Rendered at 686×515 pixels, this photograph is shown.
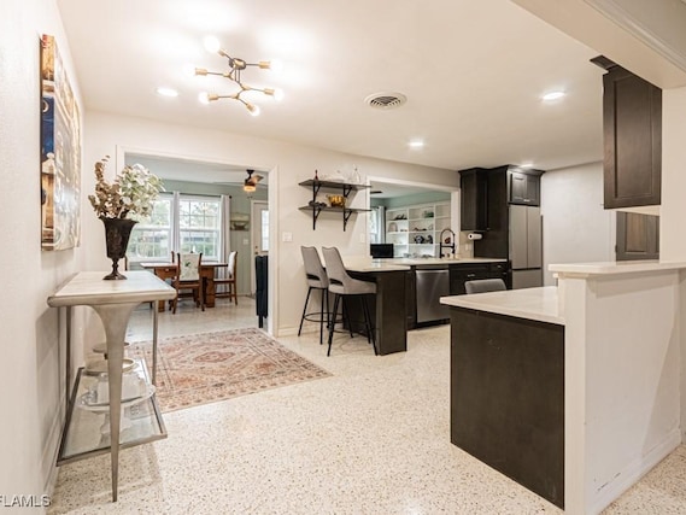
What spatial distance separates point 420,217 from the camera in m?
8.22

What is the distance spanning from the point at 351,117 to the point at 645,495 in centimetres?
321

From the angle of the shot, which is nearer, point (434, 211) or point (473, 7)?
point (473, 7)

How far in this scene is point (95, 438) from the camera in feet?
5.48

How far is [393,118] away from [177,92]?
185 cm

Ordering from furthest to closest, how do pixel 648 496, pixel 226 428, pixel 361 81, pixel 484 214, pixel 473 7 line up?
1. pixel 484 214
2. pixel 361 81
3. pixel 226 428
4. pixel 473 7
5. pixel 648 496

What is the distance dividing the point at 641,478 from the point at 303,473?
154 cm

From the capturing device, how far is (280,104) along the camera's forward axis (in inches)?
122

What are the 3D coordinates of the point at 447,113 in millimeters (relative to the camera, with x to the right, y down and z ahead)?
(957, -1305, 3271)

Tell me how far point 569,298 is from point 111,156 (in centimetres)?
376

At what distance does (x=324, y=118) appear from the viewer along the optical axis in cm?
342

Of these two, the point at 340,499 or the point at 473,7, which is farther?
the point at 473,7

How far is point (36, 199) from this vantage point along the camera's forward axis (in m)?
1.41

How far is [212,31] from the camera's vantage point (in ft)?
6.76

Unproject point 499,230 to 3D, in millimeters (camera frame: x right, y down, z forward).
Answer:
(2378, -401, 5424)

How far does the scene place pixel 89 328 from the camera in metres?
3.27

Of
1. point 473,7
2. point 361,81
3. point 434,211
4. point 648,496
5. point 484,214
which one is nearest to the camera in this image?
point 648,496

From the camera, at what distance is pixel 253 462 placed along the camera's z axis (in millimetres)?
1780

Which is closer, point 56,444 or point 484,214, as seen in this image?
point 56,444

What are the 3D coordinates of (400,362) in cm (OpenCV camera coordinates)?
(53, 95, 328)

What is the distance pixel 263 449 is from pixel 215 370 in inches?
53.1

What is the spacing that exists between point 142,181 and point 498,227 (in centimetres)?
489

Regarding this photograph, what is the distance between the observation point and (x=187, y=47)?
2.23 meters
